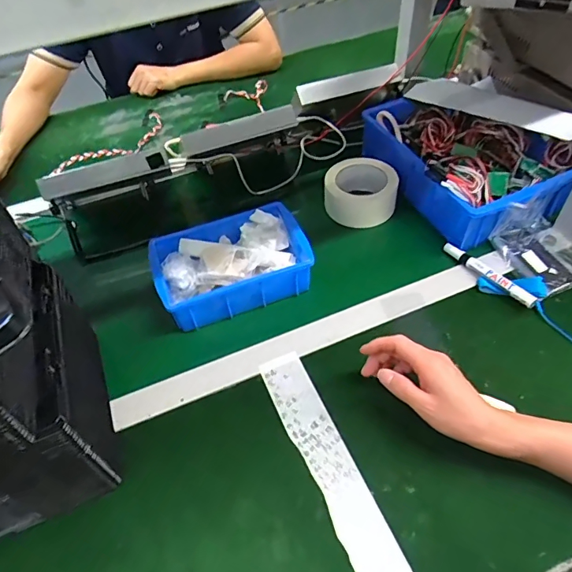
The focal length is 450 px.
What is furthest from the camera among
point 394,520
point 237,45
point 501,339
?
point 237,45

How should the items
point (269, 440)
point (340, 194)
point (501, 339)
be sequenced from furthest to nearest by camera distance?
point (340, 194) > point (501, 339) > point (269, 440)

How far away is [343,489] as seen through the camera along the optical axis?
0.45 m

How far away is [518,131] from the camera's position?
62.1 cm

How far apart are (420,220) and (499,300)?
0.18 metres

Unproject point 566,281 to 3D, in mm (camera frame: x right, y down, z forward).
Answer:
(364, -6, 583)

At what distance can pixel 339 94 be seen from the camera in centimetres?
74.2

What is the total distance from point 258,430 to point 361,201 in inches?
14.44

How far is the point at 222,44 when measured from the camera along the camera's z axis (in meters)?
1.07

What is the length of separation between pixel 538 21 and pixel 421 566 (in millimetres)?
743

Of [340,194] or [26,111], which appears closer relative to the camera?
[340,194]

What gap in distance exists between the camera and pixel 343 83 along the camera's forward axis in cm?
73.6

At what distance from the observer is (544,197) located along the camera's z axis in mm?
611

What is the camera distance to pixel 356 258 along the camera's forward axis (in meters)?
0.73

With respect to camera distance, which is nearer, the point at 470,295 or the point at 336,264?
the point at 470,295

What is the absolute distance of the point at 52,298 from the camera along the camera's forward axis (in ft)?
1.58

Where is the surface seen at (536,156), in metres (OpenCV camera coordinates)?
(0.374, -0.193, 0.668)

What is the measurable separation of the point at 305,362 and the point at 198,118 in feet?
2.06

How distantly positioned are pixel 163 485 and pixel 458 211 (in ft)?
1.62

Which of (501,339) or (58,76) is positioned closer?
(501,339)

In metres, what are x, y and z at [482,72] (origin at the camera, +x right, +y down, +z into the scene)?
(0.363, -0.393, 0.828)

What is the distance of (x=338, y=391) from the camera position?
509mm

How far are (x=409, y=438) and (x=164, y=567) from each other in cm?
27.0
